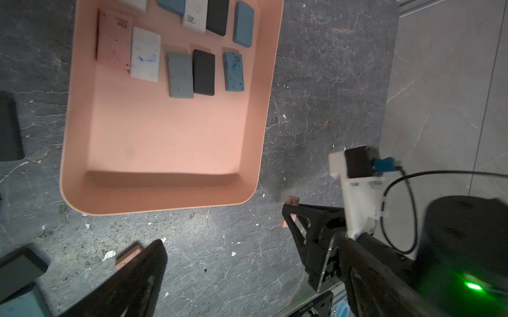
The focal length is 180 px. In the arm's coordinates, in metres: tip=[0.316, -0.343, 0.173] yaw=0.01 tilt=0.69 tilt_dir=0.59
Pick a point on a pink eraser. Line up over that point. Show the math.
Pink eraser: at (291, 200)
Where the gripper would land: (182, 183)
Offset right in the picture ≈ 0.143 m
Offset up in the picture ≈ -0.036 m
Picture right, in the arm's axes = (cos(yaw), sin(yaw)) = (cos(0.01), sin(0.01)) = (1.000, 0.010)
Picture up, in the arm's axes = (-sin(yaw), cos(yaw)) = (-0.010, 1.000)
Move = offset right * picture right + offset up * picture up = 0.143 * (1.000, 0.010) + (-0.036) * (-0.010, 1.000) = (0.143, -0.035) m
Goal = tip + move = (0.316, -0.343) + (0.143, -0.035) = (0.459, -0.378) m
Distance to move = sqrt(0.143^2 + (-0.035)^2) = 0.147 m
Lined up before the move (within 0.02 m)? 0.147 >= 0.02, so no
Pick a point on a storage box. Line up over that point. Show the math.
Storage box: at (164, 137)
Where the gripper would land: (182, 183)
Offset right in the picture ≈ -0.017 m
Offset up in the picture ≈ 0.053 m
Picture right, in the arm's axes = (cos(yaw), sin(yaw)) = (cos(0.01), sin(0.01)) = (1.000, 0.010)
Picture up, in the arm's axes = (-sin(yaw), cos(yaw)) = (-0.010, 1.000)
Move = offset right * picture right + offset up * picture up = -0.017 * (1.000, 0.010) + 0.053 * (-0.010, 1.000) = (-0.018, 0.053) m
Goal = tip + move = (0.316, -0.343) + (-0.018, 0.053) = (0.298, -0.290) m
Distance to move = sqrt((-0.018)^2 + 0.053^2) = 0.056 m
Lined up before the move (within 0.02 m)? 0.056 >= 0.02, so no
